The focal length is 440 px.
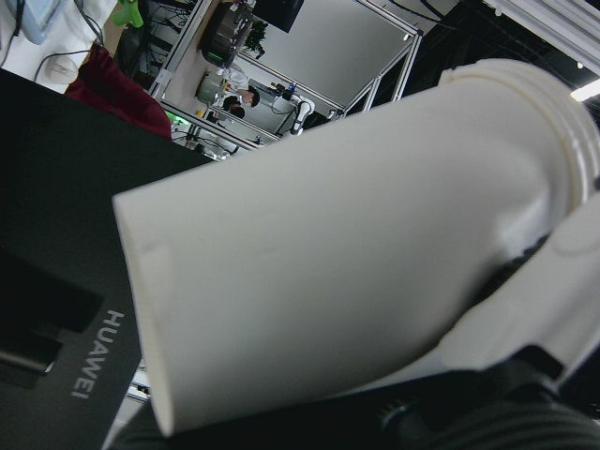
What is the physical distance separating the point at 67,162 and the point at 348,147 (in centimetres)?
48.9

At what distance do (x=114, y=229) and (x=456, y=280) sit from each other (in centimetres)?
48.4

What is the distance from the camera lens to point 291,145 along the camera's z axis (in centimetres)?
12.3

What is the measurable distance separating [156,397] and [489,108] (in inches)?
4.65

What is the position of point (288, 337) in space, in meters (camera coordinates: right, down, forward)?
(-0.003, 0.025, 0.099)

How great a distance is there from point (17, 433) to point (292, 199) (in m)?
0.554

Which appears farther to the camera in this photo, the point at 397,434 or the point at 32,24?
the point at 32,24

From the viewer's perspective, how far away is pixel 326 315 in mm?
101

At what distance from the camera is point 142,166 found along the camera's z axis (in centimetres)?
52.8

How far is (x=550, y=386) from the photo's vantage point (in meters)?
0.087

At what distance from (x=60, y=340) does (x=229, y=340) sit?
49.3cm

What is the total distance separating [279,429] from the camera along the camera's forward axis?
3.96 inches

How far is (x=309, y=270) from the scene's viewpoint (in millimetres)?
101

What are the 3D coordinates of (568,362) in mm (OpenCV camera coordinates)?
(60, 30, 97)

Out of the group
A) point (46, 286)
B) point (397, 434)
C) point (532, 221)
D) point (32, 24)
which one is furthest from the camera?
point (32, 24)

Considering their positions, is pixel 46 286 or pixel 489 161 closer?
pixel 489 161

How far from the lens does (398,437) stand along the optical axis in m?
0.092

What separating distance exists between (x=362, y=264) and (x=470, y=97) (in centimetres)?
6.6

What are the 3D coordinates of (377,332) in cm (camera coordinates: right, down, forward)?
(1.8, 2.5, 10.5)

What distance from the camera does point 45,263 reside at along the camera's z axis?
50.1 centimetres

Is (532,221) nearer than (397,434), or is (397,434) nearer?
(397,434)

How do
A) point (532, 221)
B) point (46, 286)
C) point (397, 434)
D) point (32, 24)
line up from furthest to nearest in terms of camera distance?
point (32, 24) > point (46, 286) > point (532, 221) > point (397, 434)

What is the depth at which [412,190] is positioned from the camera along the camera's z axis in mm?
109
